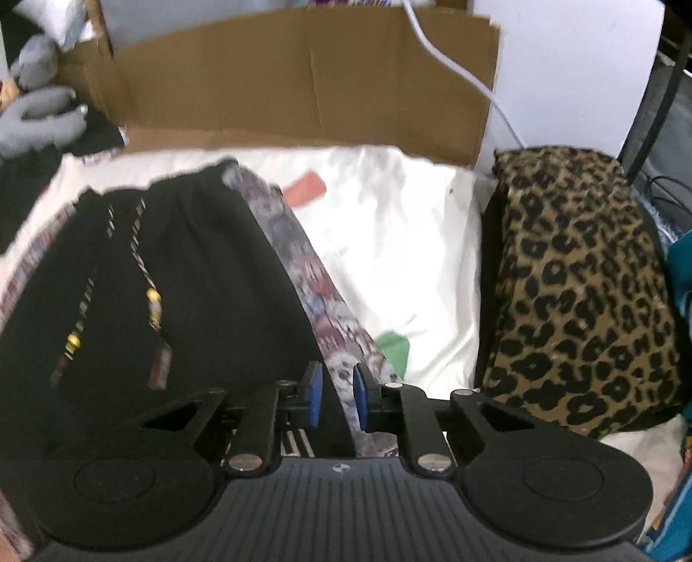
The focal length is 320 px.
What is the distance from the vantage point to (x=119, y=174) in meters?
0.427

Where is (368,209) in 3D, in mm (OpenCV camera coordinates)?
(29, -93, 340)

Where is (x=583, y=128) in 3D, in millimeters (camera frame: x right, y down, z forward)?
(304, -209, 270)

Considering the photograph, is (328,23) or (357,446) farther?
(328,23)

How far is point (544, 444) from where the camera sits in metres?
0.055

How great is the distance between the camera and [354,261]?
0.301 metres

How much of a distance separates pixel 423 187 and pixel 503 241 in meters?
0.137

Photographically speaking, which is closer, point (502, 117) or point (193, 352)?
point (193, 352)

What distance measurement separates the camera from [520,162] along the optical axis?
27.6 centimetres

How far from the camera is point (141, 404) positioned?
8.63 inches

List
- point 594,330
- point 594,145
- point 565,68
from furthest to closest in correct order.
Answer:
point 594,145 → point 565,68 → point 594,330

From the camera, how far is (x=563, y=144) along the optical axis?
0.301 m

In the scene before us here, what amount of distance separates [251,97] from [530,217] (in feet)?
1.489

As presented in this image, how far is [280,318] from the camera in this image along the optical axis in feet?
0.847

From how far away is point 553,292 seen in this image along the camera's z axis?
0.643ft

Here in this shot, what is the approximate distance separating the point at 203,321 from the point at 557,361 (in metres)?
0.296

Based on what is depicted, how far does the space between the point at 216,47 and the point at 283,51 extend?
0.133 m

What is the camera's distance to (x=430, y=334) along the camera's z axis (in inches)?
9.83

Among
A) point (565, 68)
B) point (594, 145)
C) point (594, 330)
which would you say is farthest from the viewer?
point (594, 145)

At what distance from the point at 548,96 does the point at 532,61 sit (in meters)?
0.049

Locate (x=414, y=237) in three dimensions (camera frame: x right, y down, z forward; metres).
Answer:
(0.072, -0.056, 0.309)

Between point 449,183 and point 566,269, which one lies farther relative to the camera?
point 449,183

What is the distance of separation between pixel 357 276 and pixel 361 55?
28.9 cm
